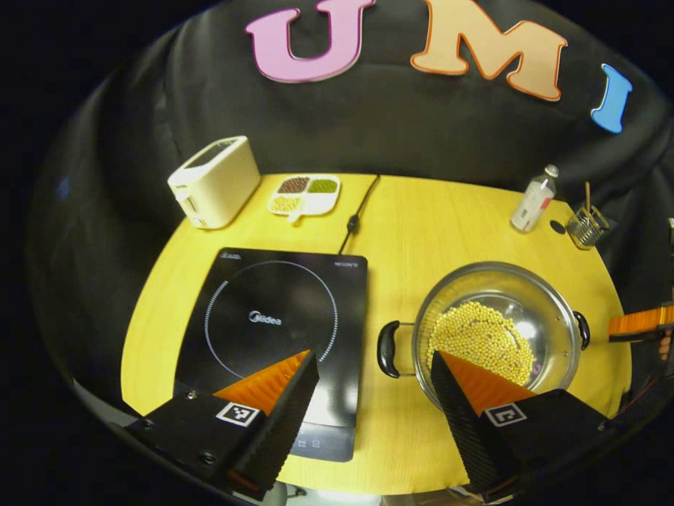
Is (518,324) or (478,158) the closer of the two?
(518,324)

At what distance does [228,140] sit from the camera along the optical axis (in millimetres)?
461

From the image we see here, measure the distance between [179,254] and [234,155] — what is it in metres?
0.27

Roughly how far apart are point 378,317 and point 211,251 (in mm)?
353

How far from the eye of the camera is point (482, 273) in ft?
0.94

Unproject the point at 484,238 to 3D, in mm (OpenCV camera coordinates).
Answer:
(300, -36, 412)

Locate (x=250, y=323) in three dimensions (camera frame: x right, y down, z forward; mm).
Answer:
(-116, 102, 280)

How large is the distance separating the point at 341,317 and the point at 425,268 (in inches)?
7.41

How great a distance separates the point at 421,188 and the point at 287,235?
345 millimetres

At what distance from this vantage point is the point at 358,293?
301mm

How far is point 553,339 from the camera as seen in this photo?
0.708 ft

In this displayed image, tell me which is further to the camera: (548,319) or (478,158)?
(478,158)

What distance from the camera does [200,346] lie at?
26.0 centimetres

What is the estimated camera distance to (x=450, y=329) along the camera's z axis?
0.29m

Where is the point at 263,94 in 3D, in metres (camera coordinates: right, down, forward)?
(-0.186, -0.401, 0.397)

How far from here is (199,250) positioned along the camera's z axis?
439 millimetres

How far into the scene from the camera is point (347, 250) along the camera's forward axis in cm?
41.6

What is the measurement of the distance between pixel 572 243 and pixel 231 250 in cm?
79.0

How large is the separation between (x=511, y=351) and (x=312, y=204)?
0.48 metres

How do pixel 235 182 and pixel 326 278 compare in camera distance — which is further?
pixel 235 182

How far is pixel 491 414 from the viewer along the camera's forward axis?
0.172 feet
